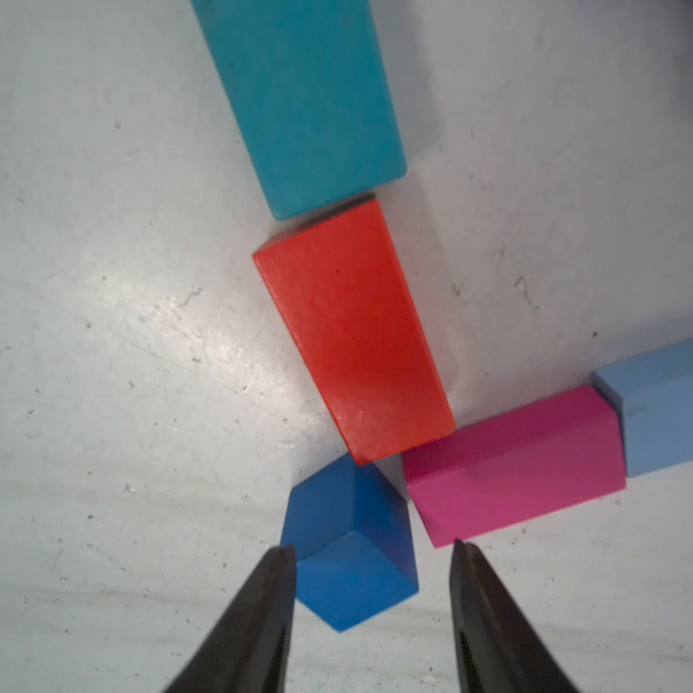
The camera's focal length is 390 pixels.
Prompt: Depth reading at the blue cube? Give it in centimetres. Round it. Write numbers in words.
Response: Ten centimetres

